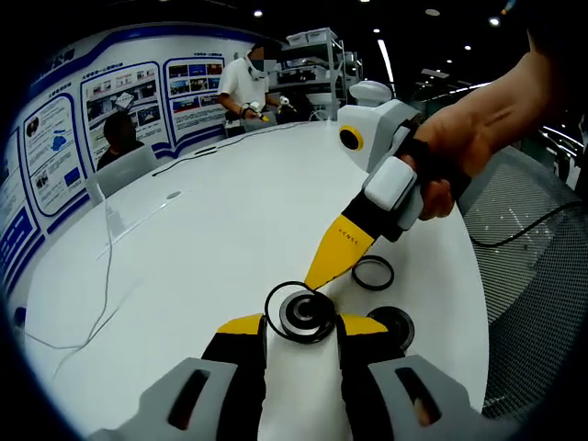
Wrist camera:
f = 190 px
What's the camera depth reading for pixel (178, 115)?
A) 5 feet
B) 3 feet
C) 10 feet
A)

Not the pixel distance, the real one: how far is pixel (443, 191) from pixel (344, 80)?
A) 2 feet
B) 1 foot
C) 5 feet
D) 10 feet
D)

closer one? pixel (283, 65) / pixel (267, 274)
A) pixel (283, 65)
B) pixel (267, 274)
B)

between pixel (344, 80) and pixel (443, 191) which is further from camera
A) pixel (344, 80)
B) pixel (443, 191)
A)

